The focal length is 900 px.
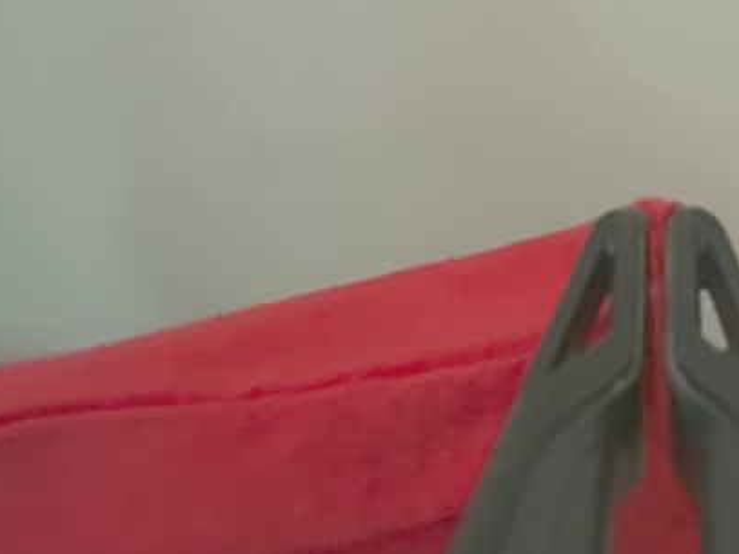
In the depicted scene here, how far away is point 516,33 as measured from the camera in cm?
42.2

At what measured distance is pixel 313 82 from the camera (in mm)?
524

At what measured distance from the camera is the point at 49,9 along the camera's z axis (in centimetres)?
62.3

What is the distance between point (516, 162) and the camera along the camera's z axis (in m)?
0.460

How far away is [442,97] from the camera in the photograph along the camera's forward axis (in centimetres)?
47.1

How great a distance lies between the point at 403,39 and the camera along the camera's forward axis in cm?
46.8

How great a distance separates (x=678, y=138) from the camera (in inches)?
15.58

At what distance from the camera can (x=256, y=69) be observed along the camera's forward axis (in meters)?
0.546

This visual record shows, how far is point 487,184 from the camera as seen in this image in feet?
1.573
